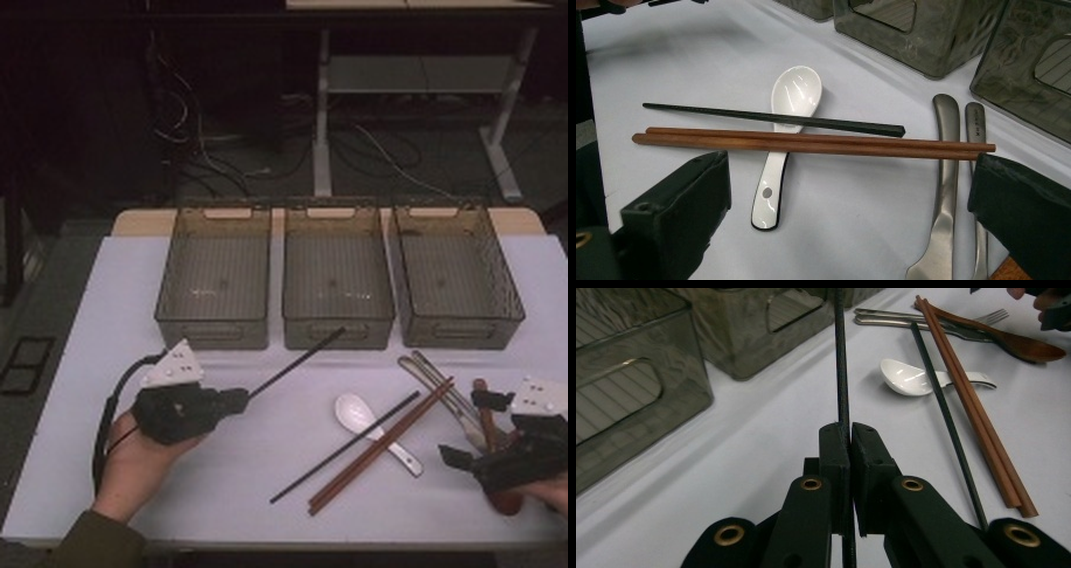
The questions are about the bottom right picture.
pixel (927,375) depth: 23.4 cm.
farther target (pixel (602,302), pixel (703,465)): Pixel (602,302).
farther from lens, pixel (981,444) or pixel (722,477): Pixel (981,444).
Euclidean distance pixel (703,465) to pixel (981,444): 20.4 cm.
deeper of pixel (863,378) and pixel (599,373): Pixel (863,378).
